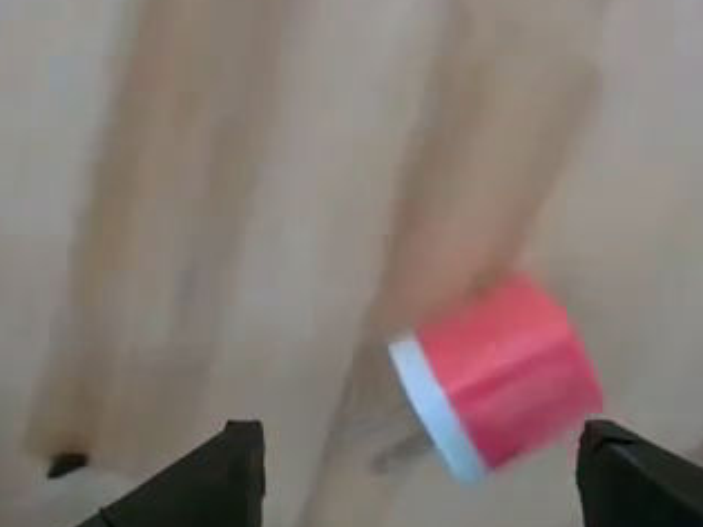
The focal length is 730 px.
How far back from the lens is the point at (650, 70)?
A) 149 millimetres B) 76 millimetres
A
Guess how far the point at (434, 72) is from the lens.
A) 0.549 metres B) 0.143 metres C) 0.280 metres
B
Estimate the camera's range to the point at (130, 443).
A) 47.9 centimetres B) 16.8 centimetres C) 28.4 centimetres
B
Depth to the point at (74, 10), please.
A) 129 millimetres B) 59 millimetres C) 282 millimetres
A
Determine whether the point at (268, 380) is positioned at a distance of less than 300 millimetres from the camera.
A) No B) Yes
B
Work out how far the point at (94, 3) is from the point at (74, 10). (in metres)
0.004 metres.
